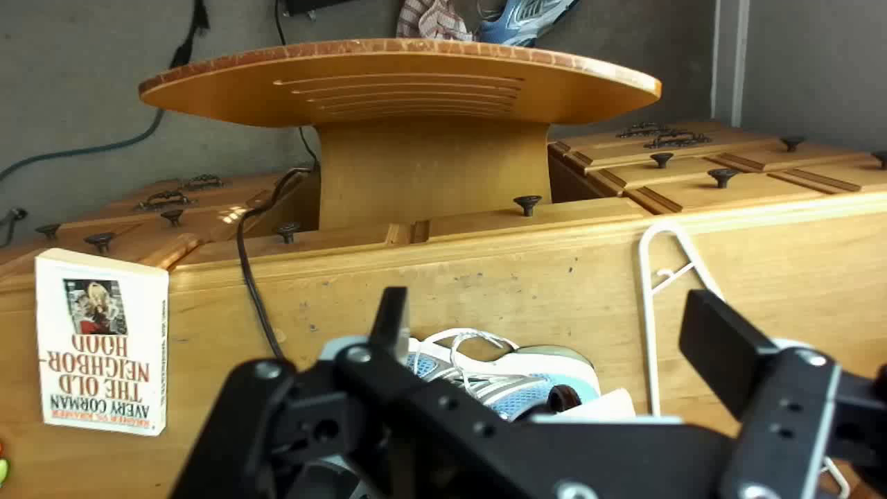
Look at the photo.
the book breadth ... 4.5 in
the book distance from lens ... 18.4 in
